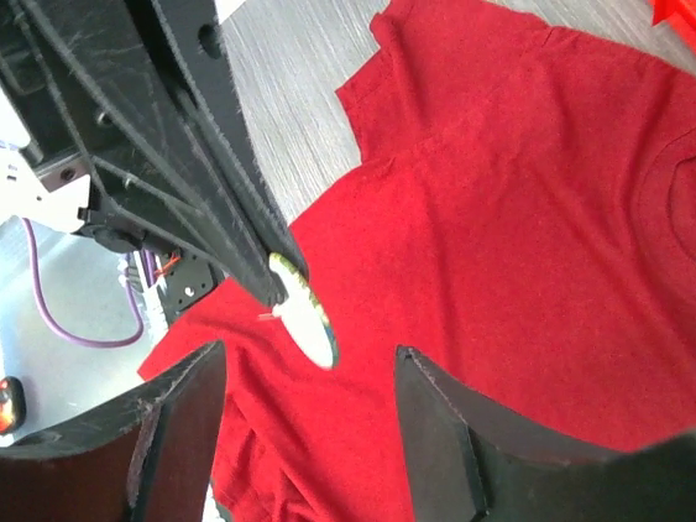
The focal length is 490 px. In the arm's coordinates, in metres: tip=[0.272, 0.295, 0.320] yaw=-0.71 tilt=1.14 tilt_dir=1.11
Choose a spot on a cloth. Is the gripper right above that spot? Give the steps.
Cloth: at (516, 234)
Spot straight below the gripper: (318, 356)
Error right in the picture: about 0.036 m
Error up in the picture: about 0.122 m
Picture right, in the arm's axes = (cos(yaw), sin(yaw)) = (cos(-0.71), sin(-0.71)) = (0.758, -0.652)
Picture up, in the arm's axes = (-sin(yaw), cos(yaw)) = (0.652, 0.758)
Move = error right * picture right + error up * picture up = 0.036 * (0.758, -0.652) + 0.122 * (0.652, 0.758) = (0.107, 0.069) m
New position = tip + move = (0.272, 0.295) + (0.107, 0.069) = (0.379, 0.364) m
Distance to move = sqrt(0.107^2 + 0.069^2) = 0.127 m
Lined up (within 0.02 m)? 0.127 >= 0.02, so no
